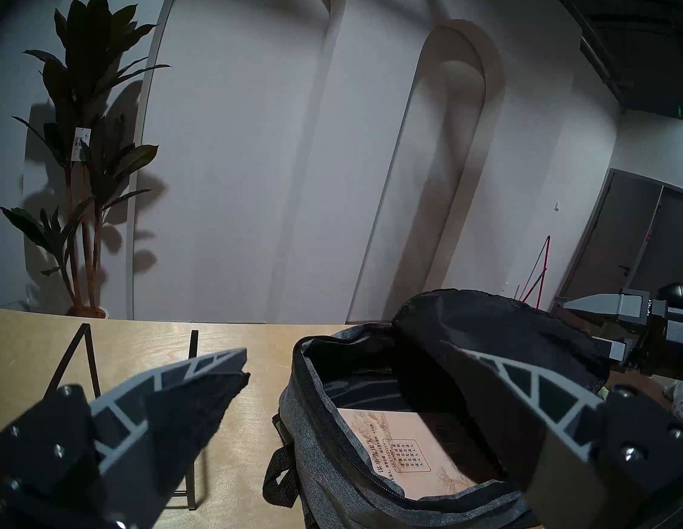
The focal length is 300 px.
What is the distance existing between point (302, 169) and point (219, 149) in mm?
436

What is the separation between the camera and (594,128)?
2777mm

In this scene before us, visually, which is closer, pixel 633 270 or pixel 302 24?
pixel 302 24

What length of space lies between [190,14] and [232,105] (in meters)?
0.484

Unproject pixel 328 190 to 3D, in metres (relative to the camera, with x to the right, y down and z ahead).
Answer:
(-0.074, -0.408, 1.608)

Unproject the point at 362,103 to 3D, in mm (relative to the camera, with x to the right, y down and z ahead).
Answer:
(105, -848, 1496)

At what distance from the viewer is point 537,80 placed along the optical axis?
193.4cm

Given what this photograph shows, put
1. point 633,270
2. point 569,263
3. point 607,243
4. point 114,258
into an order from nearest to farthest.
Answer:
point 114,258, point 633,270, point 607,243, point 569,263

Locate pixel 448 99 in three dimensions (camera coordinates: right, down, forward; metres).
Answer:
(0.730, -1.144, 1.910)

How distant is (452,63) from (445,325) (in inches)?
83.37

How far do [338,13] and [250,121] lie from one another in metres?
0.708

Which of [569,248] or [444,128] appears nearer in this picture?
[444,128]

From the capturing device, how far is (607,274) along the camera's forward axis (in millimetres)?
3076

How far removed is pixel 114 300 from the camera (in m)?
1.334

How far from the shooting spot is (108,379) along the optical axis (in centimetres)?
35.2

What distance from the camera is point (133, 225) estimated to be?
140.0 centimetres

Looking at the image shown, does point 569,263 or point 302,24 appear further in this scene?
point 569,263

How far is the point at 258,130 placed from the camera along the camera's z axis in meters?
1.519

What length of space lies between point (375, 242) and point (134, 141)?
4.982ft

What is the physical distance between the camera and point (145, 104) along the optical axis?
1.225 metres

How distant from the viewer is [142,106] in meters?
1.163

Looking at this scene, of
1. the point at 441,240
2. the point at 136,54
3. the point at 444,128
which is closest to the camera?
the point at 136,54

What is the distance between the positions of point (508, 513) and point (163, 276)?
1.791 metres
